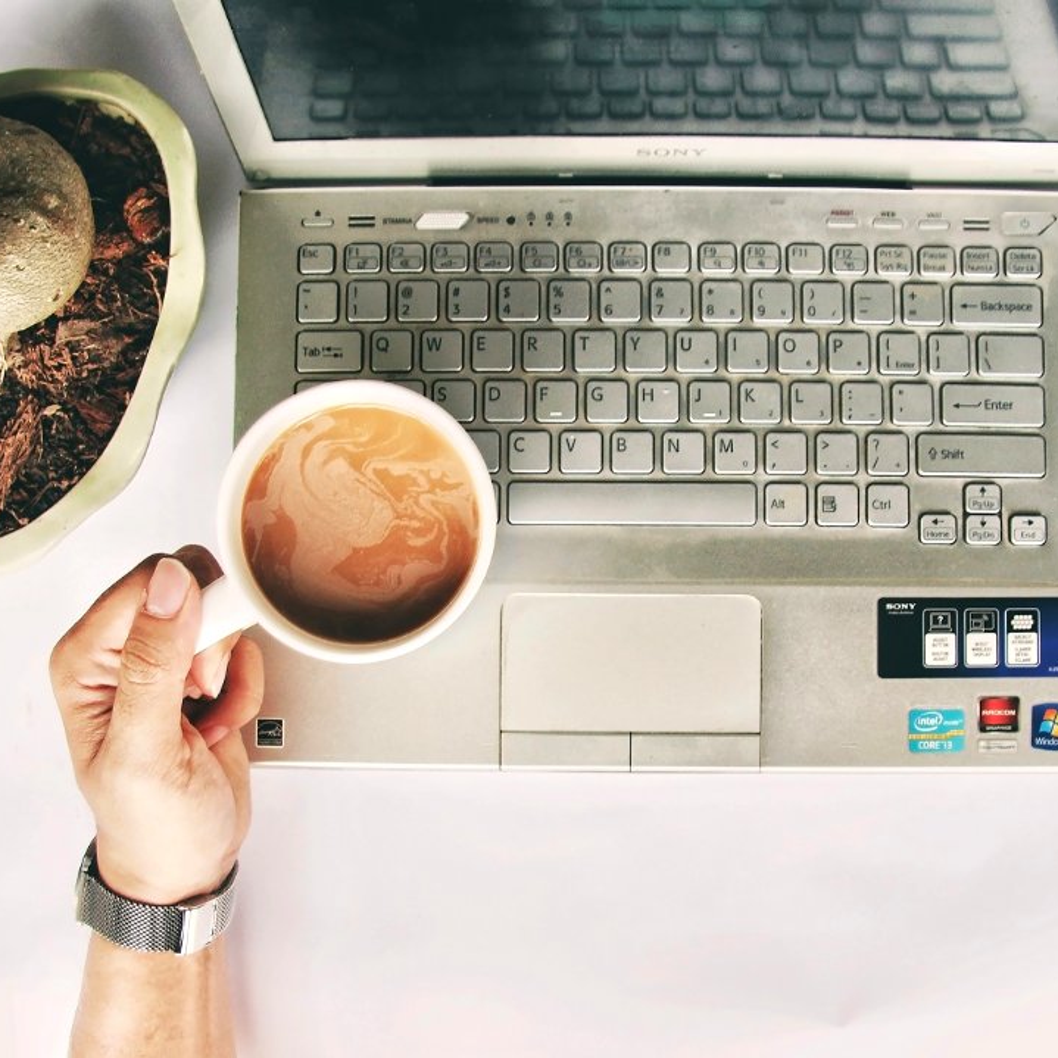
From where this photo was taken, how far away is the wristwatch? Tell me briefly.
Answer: It's 53.1 cm away.
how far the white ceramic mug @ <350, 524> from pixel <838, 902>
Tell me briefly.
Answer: approx 26.1 cm
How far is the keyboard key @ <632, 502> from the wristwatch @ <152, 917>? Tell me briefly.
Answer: About 24.3 cm apart.
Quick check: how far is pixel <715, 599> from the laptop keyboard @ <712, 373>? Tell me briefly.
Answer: I get 8.6 cm.
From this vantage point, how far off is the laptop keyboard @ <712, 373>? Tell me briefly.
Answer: Roughly 52.2 cm from the viewpoint.
